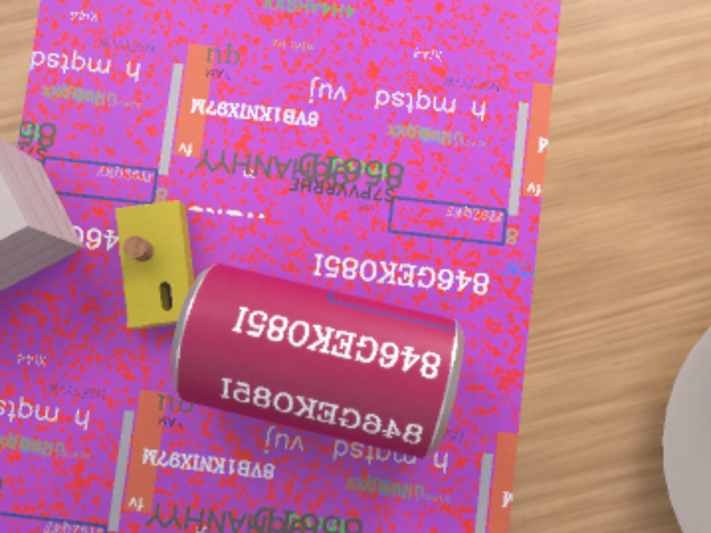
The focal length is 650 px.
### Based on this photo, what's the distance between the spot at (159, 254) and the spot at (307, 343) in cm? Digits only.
10.7

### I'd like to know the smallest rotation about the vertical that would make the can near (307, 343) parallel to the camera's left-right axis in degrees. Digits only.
14

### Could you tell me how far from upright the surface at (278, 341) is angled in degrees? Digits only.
83

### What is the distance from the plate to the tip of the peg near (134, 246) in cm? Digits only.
1.2

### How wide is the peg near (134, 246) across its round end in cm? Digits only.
1.1

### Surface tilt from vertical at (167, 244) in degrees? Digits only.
90

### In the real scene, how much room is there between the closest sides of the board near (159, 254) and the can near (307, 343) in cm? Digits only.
0.8

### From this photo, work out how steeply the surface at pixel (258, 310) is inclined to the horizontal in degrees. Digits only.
28

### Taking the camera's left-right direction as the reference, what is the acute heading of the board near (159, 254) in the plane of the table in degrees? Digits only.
82

